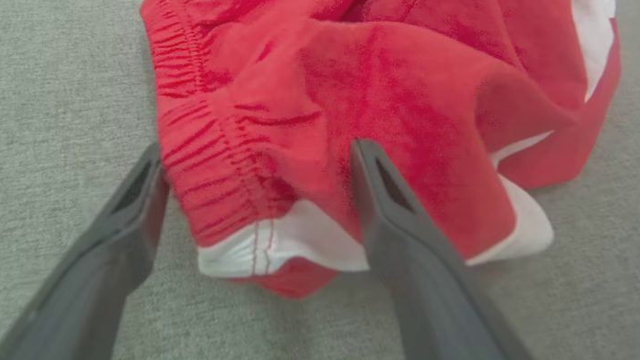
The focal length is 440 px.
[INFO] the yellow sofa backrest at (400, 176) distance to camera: not in view
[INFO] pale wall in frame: false
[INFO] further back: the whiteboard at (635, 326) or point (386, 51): not in this picture
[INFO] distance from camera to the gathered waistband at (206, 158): 4.1 inches
